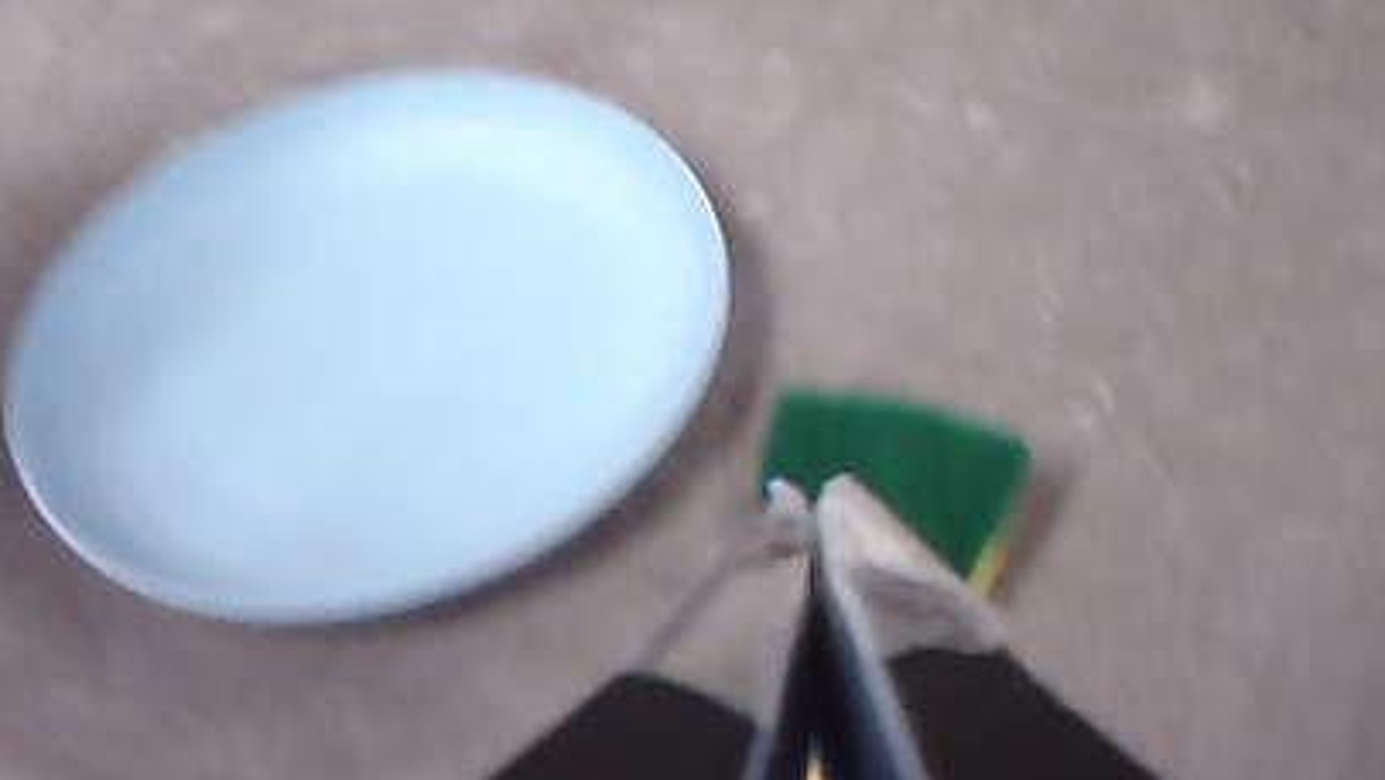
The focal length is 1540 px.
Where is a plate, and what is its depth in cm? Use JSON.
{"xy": [398, 323], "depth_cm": 45.9}
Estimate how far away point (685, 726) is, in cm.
9.0
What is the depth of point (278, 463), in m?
0.426
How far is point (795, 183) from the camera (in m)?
0.500
